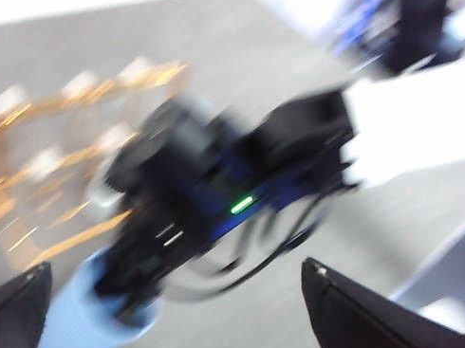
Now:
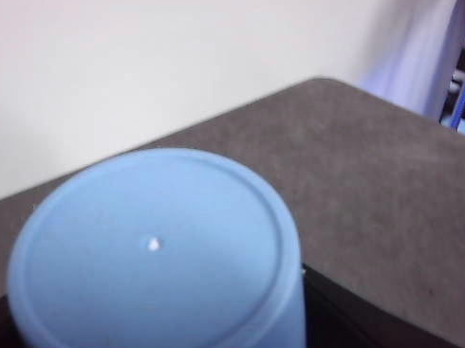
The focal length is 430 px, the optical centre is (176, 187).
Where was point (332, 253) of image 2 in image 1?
hidden
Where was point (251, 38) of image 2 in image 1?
out of view
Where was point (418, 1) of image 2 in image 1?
out of view
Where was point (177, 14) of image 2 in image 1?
out of view
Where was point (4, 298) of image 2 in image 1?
on the gripper
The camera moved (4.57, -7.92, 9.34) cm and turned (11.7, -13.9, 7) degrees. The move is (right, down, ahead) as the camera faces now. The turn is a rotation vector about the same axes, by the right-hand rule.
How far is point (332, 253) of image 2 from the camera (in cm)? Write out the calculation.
In image 1: hidden, so can't triangulate
Depth ≈ 62.8 cm
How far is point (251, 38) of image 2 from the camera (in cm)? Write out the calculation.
In image 1: out of view, so can't triangulate
Depth ≈ 85.6 cm
